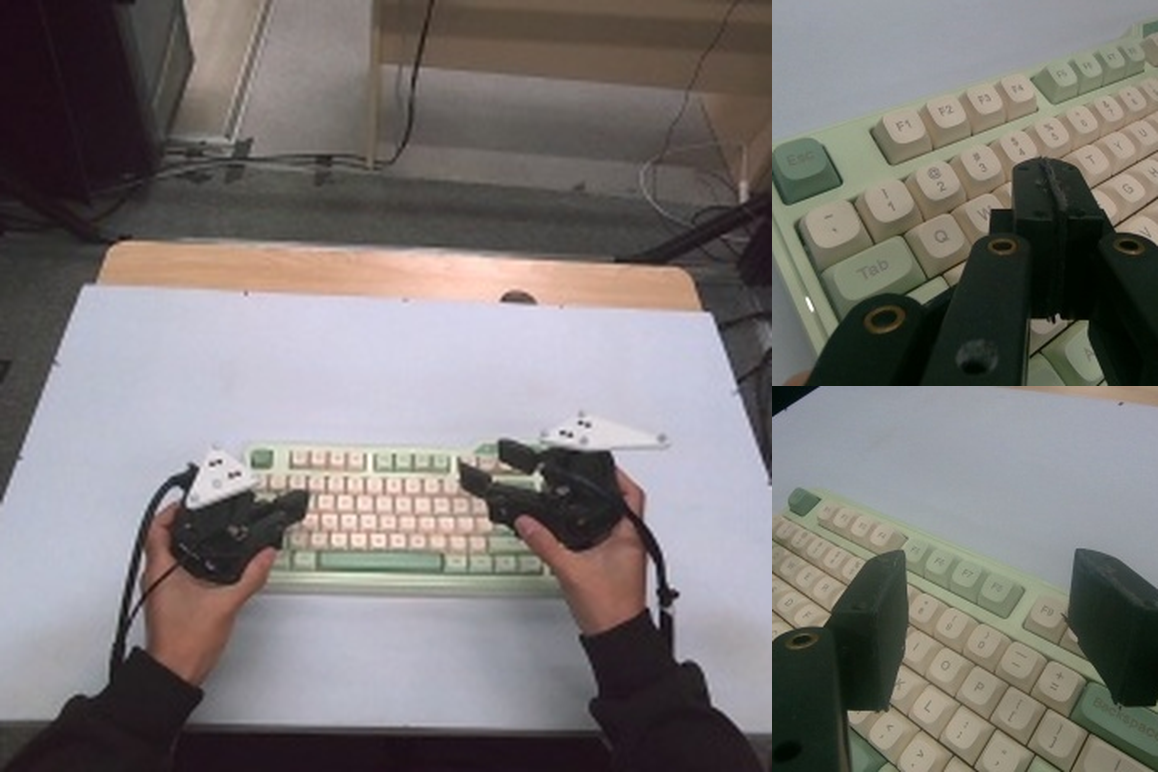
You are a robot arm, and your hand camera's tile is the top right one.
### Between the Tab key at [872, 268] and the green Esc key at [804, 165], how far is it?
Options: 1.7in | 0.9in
1.7in

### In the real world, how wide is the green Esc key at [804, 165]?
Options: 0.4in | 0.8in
0.8in

